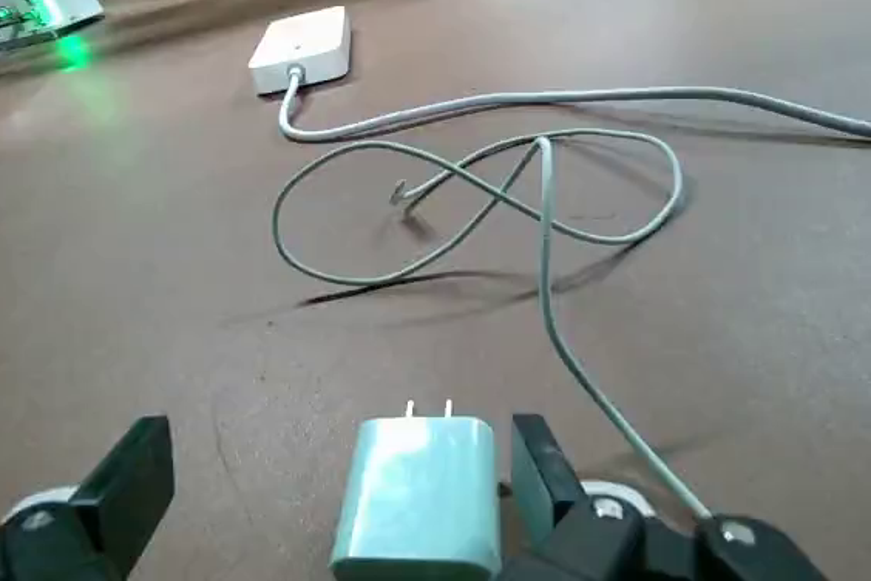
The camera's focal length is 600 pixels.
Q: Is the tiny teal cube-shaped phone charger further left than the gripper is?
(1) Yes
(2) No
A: 2
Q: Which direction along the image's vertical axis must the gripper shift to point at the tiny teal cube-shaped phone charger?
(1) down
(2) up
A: 1
